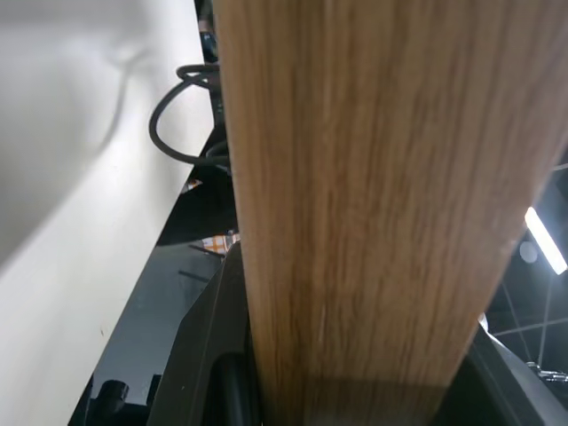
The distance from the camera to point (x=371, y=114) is 4.7 cm.
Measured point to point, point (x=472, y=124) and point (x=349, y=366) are 4.1 cm apart.
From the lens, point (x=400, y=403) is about 6.0 cm away.
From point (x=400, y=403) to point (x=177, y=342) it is 4.0 cm.
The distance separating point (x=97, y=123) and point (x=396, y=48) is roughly 23.8 cm.
